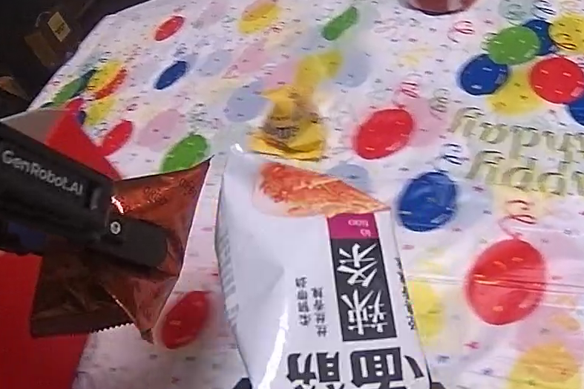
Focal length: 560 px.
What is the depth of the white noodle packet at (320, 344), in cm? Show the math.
Physical size ≈ 4.3 cm
Edges: (240, 353), (417, 335)
Size in pixels = √((417 - 240)² + (353 - 335)²) = 178 px
Depth = focal length × physical size / size in pixels = 560 × 4.3 / 178 = 13.5 cm
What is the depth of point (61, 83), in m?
0.602
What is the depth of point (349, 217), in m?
0.147
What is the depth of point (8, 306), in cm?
29.2
